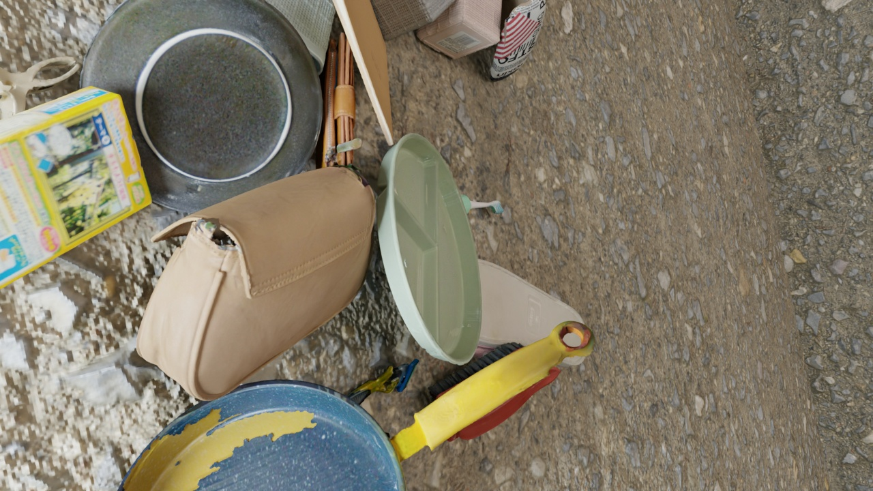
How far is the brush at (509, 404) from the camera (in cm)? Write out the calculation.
Edges: (449, 438), (553, 380)
Actual size across the view ~ 13.2 cm
Size in the image = sqrt((553 - 449)**2 + (438 - 380)**2) = 119 px
Focal length ~ 630 px
Distance from the camera = focal length * actual size / size in the image = 630 * 13.2 / 119 = 69.9 cm
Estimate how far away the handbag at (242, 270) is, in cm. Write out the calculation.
Edges: (138, 354), (371, 187)
Actual size across the view ~ 22.0 cm
Size in the image = sqrt((371 - 138)**2 + (354 - 187)**2) = 287 px
Distance from the camera = focal length * actual size / size in the image = 630 * 22.0 / 287 = 48.3 cm
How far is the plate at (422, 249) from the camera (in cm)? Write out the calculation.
Edges: (405, 135), (453, 364)
Actual size across the view ~ 23.1 cm
Size in the image = sqrt((453 - 405)**2 + (364 - 135)**2) = 234 px
Distance from the camera = focal length * actual size / size in the image = 630 * 23.1 / 234 = 62.2 cm
